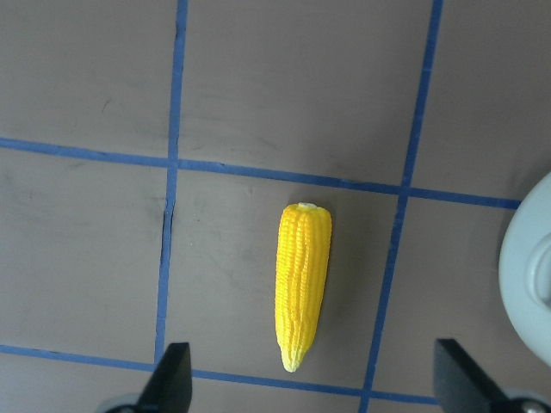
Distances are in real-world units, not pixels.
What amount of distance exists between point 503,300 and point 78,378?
47.3cm

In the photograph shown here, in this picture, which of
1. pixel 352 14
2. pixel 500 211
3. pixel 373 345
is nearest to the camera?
pixel 352 14

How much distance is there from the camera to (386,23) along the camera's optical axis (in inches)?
15.00

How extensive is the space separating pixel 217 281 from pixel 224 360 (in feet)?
0.310

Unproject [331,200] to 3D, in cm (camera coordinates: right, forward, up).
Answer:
(5.4, 41.6, 0.5)

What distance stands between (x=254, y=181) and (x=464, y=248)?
0.766 feet

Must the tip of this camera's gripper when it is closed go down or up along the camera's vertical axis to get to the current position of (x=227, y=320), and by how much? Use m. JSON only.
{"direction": "down", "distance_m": 0.069}

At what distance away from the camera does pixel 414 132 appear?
401 mm

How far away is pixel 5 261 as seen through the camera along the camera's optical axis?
17.02 inches

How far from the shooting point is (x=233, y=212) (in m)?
0.419

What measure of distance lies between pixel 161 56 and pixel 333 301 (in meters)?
0.310

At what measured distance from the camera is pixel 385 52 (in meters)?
0.386

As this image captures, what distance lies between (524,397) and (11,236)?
2.009 ft

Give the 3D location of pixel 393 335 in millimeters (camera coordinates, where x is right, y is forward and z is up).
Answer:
(127, 444, -145)

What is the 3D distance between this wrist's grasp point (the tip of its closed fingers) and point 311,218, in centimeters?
21.9

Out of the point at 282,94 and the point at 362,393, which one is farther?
the point at 362,393

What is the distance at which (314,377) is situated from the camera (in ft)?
1.495

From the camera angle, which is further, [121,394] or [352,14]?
[121,394]

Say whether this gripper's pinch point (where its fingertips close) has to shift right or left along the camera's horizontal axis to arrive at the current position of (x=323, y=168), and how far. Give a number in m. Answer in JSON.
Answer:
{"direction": "right", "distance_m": 0.033}

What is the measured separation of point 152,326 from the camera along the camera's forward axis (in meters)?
0.445

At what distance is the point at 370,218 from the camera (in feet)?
1.374

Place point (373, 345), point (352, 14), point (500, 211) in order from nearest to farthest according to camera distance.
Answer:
point (352, 14)
point (500, 211)
point (373, 345)

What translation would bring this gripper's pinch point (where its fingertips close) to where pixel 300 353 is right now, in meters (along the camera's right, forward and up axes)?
(0.010, 0.251, -0.094)

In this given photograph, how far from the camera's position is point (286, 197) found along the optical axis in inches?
16.37

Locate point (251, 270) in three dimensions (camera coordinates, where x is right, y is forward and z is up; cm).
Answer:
(-3.0, 43.2, -7.0)

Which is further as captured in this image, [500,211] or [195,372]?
[195,372]
